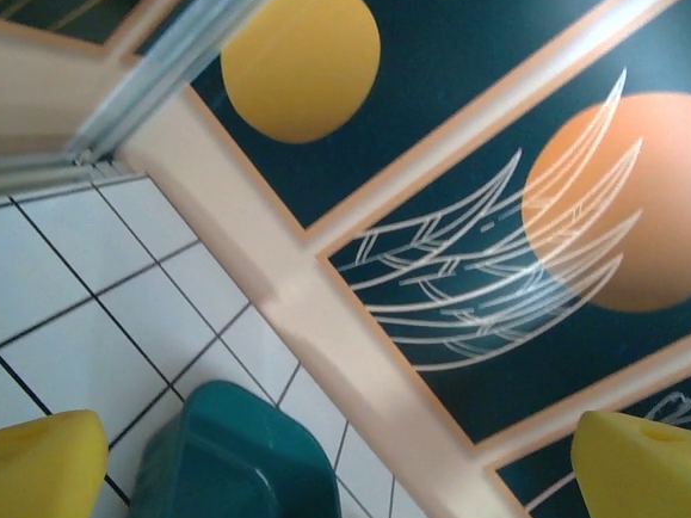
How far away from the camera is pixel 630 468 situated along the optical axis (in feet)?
0.26

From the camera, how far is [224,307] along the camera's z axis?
0.54 m

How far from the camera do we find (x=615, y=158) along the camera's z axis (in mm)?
489

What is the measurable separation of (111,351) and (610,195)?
19.77 inches

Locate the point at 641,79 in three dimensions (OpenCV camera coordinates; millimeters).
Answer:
(288, -175, 465)

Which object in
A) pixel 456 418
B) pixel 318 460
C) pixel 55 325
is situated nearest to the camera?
pixel 55 325

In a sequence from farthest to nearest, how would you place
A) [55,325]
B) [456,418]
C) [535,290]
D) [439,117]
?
[456,418], [535,290], [439,117], [55,325]

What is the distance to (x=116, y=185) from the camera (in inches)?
19.79

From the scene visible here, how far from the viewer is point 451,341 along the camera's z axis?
0.57m

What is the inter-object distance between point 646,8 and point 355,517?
582 mm

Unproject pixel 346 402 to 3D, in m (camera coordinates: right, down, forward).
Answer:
(0.001, 0.187, 0.613)

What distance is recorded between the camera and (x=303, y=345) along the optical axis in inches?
23.67

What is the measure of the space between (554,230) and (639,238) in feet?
0.28

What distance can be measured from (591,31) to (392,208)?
0.847 ft

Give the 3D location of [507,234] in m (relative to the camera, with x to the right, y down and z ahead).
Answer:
(0.179, -0.027, 0.527)

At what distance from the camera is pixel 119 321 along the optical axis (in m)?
0.40

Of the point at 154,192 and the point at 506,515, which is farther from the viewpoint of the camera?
the point at 506,515

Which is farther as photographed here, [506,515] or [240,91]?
[506,515]

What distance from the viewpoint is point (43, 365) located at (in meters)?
0.32

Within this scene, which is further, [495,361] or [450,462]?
[450,462]

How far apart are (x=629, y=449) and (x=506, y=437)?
1.872 ft

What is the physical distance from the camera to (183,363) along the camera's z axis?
429mm

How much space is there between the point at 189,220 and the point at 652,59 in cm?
52.3
